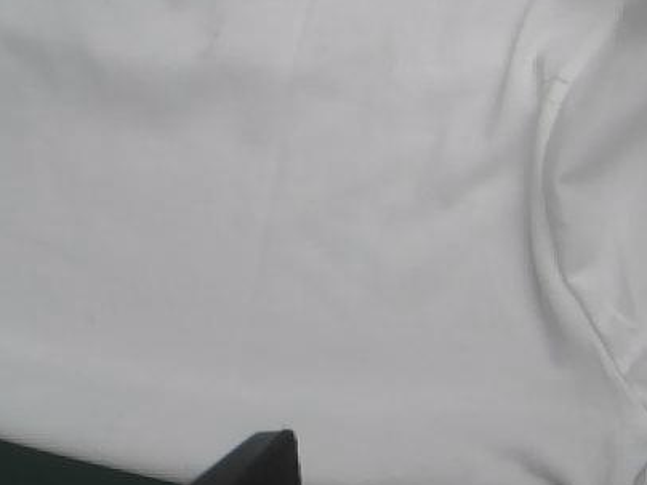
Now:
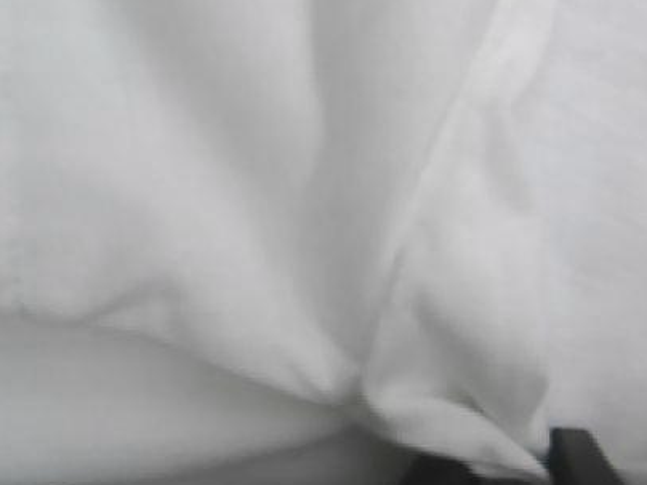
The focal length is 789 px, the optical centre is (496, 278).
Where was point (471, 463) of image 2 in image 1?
moved
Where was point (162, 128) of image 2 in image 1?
[367, 365]
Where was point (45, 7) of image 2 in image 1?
[331, 329]
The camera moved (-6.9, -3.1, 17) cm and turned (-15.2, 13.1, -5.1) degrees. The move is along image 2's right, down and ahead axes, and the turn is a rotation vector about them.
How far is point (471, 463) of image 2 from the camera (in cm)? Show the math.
Match in image 1: it moved, so can't triangulate
Depth ~ 10.6 cm
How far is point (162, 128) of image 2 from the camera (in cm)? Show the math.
Match in image 1: (367, 365)
Lens distortion: small
Without the rotation = (367, 365) rotated by (15.2, -13.1, 5.1) degrees = (170, 131)
Disparity in x = 170 - 162 = 8 px, too small to triangulate
Depth ~ 10.4 cm
